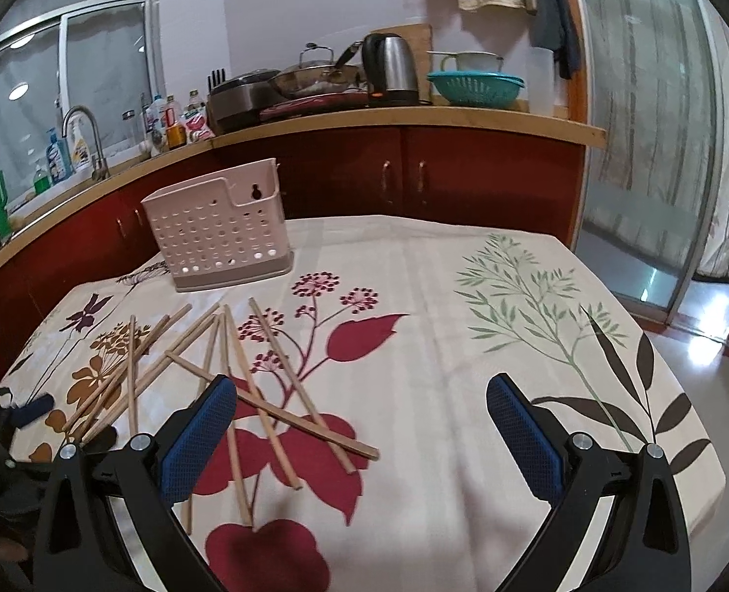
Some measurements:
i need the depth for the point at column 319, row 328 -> Roughly 11.8 in.
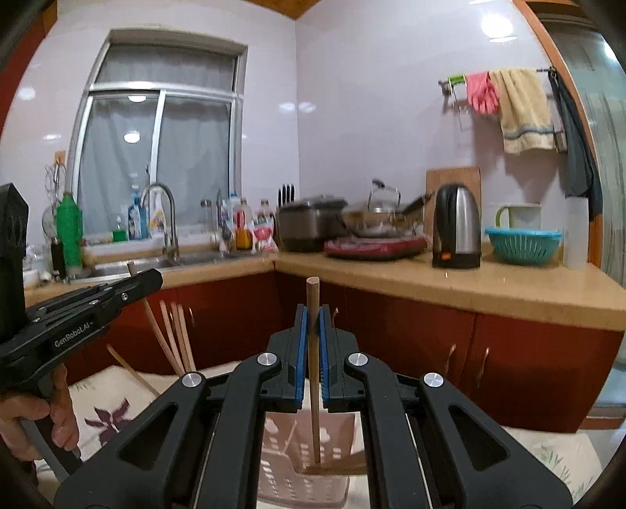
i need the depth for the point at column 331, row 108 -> Roughly 53.4 in.
